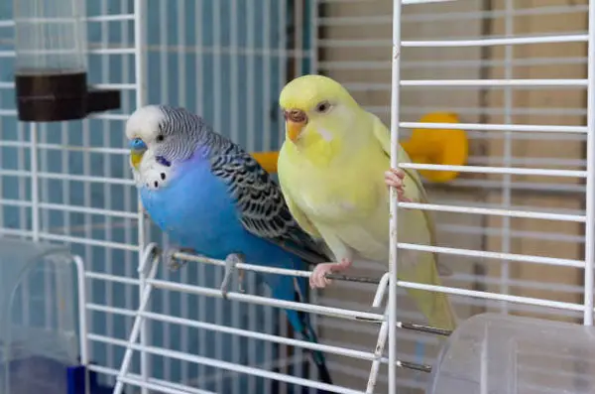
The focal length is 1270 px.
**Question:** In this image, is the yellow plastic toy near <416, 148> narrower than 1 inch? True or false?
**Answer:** false

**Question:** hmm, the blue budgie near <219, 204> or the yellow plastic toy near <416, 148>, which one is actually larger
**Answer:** the blue budgie

